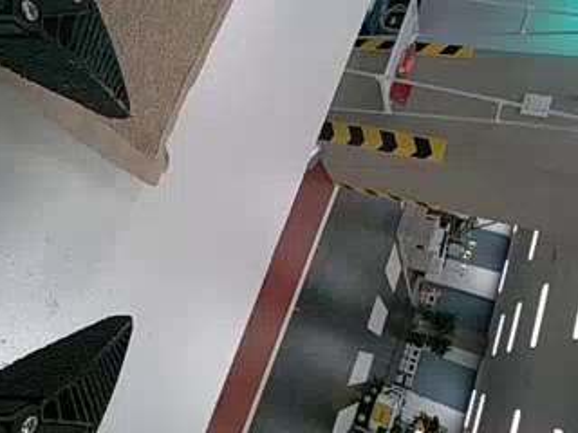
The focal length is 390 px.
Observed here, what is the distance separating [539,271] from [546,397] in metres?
3.54

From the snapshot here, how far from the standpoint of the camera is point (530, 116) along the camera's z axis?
1979 mm

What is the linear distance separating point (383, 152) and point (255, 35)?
2062 mm

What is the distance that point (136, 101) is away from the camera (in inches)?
9.14

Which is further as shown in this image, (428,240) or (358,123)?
(428,240)

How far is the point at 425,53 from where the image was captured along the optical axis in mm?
2307

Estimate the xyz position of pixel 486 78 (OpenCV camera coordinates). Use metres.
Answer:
(1.081, -0.757, 2.132)

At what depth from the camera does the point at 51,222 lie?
0.21 metres

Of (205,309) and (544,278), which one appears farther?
(544,278)

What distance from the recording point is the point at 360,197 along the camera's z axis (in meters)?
4.01

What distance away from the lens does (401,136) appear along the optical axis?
2162 millimetres

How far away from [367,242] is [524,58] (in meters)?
2.94

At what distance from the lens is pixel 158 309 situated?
12.22 inches

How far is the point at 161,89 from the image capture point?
249 mm

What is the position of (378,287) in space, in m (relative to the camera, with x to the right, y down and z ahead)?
(1.421, 1.136, 6.254)

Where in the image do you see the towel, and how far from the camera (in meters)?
[161,62], 0.244 meters

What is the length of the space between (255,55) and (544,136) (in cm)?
204.2

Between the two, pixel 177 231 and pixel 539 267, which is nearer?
pixel 177 231
